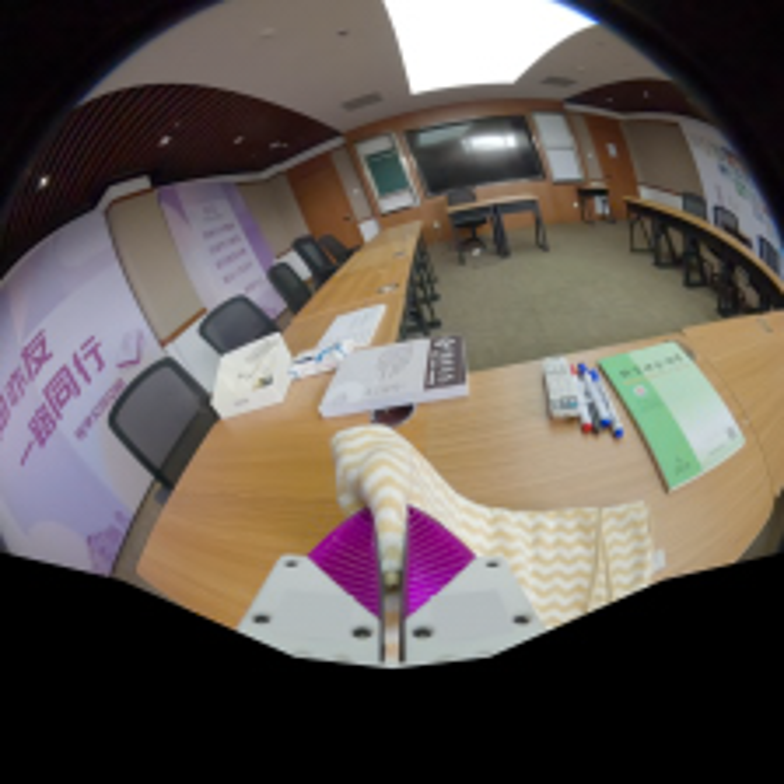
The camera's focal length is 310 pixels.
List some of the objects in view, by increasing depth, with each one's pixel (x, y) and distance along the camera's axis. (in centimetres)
1. thick white book: [404, 372]; 58.9 cm
2. thick white book: [358, 327]; 91.9 cm
3. black office chair: [162, 418]; 98.8 cm
4. black office chair: [239, 320]; 154.9 cm
5. black office chair: [281, 274]; 194.5 cm
6. black office chair: [313, 257]; 252.9 cm
7. black office chair: [330, 246]; 311.0 cm
8. purple banner: [222, 250]; 325.6 cm
9. black office chair: [474, 218]; 337.2 cm
10. large black screen: [470, 152]; 398.1 cm
11. wooden door: [316, 187]; 474.1 cm

